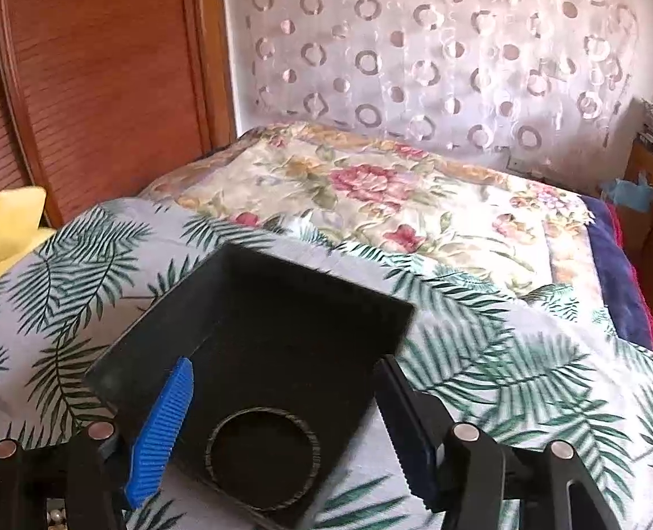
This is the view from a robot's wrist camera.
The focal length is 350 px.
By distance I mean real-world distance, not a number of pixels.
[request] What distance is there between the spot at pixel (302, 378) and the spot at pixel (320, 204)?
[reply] 0.752 m.
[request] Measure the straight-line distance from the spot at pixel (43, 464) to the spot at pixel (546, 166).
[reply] 2.143 m.
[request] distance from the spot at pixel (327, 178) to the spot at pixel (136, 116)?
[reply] 0.639 m.
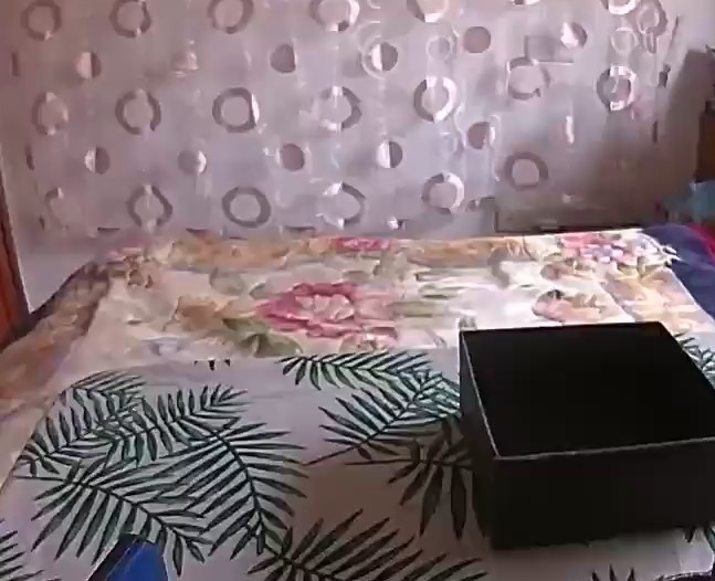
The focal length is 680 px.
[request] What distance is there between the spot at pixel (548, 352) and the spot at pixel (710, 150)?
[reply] 2.098 m.
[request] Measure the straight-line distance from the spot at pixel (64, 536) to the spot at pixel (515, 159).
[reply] 2.077 m.
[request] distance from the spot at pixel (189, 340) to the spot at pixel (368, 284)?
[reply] 0.406 m.
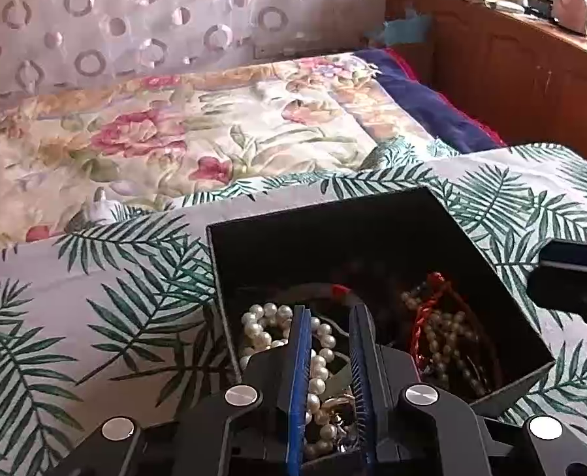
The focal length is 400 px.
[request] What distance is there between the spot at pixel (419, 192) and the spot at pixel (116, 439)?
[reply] 0.199 m.
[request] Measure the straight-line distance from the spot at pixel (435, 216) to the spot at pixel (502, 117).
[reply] 1.499 m.
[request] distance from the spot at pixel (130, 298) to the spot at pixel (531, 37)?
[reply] 1.526 m.
